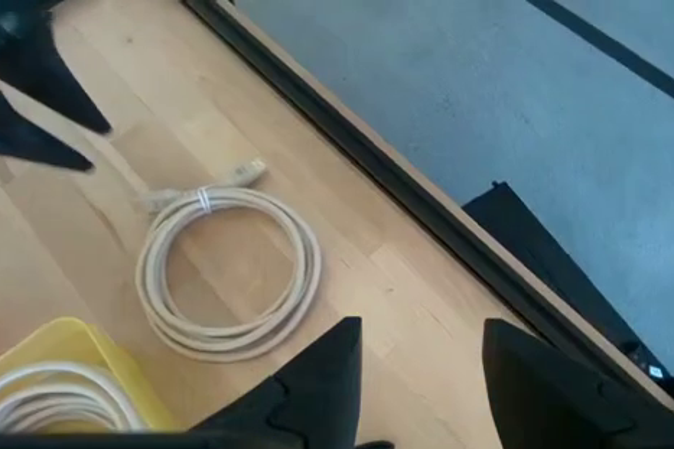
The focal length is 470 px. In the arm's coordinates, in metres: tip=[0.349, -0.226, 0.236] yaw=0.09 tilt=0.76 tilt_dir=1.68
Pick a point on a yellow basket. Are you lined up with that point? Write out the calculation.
Yellow basket: at (65, 339)
Going straight down, the gripper lands at: (402, 417)
Offset right in the image ~ -0.223 m
Offset up in the image ~ 0.042 m
Image right, in the arm's axes = (cos(yaw), sin(yaw)) = (cos(0.09), sin(0.09)) = (0.996, 0.090)
Image up, in the arm's axes = (-sin(yaw), cos(yaw)) = (-0.090, 0.996)
Move = offset right * image right + offset up * image up = -0.223 * (0.996, 0.090) + 0.042 * (-0.090, 0.996) = (-0.226, 0.022) m
Target = tip + move = (0.349, -0.226) + (-0.226, 0.022) = (0.123, -0.204) m
Length of the move = sqrt((-0.226)**2 + 0.022**2) = 0.227 m
Lined up (within 0.02 m)? 0.227 >= 0.02, so no
